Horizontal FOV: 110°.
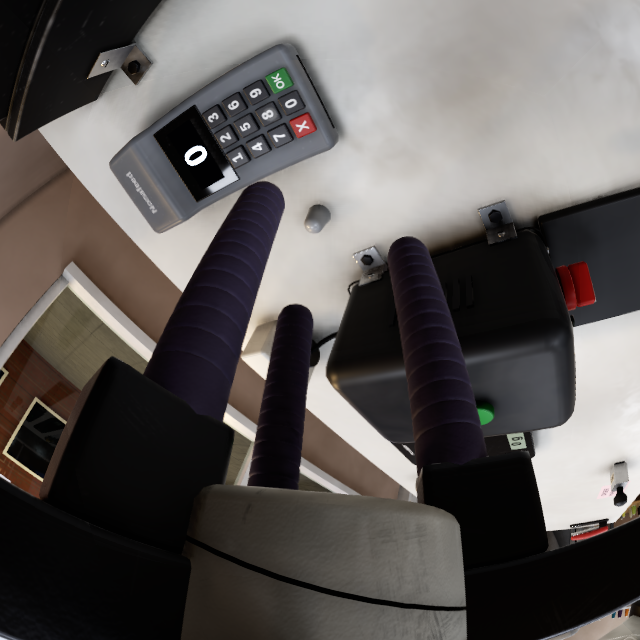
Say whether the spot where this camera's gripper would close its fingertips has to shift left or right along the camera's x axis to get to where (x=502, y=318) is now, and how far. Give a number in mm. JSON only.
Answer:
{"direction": "right", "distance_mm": 98}

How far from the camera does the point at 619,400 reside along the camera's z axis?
29.6 centimetres

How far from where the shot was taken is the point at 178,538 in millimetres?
35

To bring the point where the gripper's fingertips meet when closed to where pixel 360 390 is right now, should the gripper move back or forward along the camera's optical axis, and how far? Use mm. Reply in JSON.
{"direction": "forward", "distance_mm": 83}

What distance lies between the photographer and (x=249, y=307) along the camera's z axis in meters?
0.072

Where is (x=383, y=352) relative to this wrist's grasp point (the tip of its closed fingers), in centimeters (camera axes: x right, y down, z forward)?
(3.8, 4.8, 6.5)

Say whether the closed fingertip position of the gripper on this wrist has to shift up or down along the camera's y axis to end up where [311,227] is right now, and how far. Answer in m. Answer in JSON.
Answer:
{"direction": "up", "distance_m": 0.041}

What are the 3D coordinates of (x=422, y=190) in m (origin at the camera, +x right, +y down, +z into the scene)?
(0.073, -0.092, 0.216)

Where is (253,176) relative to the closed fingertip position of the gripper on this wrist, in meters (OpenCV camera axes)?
(-0.047, -0.071, 0.074)

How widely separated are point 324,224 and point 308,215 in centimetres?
1.4

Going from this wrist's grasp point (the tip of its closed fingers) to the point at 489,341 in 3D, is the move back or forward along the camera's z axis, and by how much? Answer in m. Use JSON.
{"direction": "forward", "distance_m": 0.023}

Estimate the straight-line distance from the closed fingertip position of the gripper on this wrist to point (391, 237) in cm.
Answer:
13.3

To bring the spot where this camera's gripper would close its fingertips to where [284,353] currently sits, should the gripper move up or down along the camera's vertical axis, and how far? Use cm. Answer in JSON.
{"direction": "down", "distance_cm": 4.1}

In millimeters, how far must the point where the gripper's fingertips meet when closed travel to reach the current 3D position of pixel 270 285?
204

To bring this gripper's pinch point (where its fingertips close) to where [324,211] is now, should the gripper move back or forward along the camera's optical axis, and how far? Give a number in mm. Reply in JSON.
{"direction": "forward", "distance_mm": 109}

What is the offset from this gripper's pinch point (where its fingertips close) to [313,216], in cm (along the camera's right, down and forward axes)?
(-0.6, -5.0, 10.3)

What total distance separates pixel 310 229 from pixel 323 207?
0.022 meters

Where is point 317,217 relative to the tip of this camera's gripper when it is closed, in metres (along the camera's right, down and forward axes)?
(-0.003, -0.049, 0.103)

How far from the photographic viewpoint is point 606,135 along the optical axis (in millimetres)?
134

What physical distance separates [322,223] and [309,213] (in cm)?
1.4
